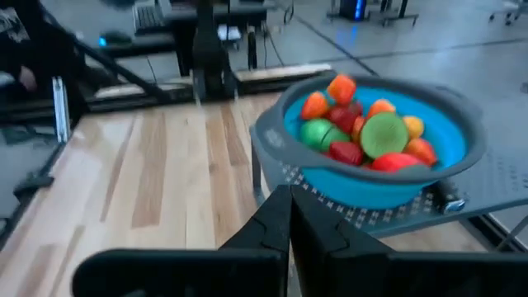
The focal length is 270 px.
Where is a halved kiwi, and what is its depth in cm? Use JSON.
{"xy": [384, 137], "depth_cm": 27.6}
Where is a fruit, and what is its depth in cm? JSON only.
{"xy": [316, 106], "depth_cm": 31.1}
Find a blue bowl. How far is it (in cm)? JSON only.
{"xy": [365, 189], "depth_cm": 23.5}
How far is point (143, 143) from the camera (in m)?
0.613
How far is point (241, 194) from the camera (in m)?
0.488
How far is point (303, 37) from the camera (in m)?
4.080
